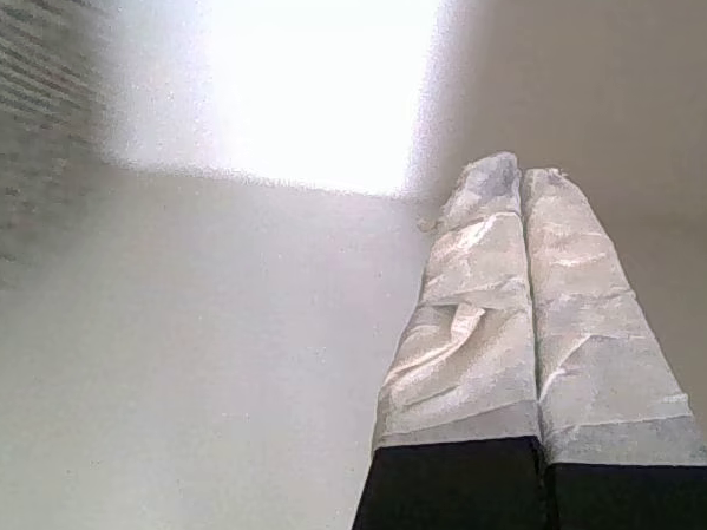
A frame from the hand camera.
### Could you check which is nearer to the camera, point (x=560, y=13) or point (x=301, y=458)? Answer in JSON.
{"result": "point (x=301, y=458)"}

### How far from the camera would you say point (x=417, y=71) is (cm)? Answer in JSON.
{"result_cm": 74.0}

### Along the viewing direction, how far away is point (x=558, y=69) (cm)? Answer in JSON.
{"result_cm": 74.8}

